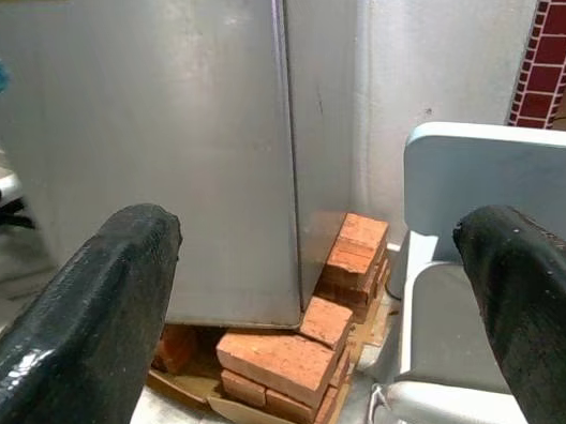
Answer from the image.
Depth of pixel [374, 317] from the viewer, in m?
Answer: 1.109 m
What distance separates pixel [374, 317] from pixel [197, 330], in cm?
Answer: 45.0 cm
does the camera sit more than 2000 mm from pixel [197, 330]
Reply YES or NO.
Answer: NO
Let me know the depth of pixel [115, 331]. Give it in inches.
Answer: 2.6 in
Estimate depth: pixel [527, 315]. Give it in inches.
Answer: 2.9 in
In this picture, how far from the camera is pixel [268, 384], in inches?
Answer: 32.4 in
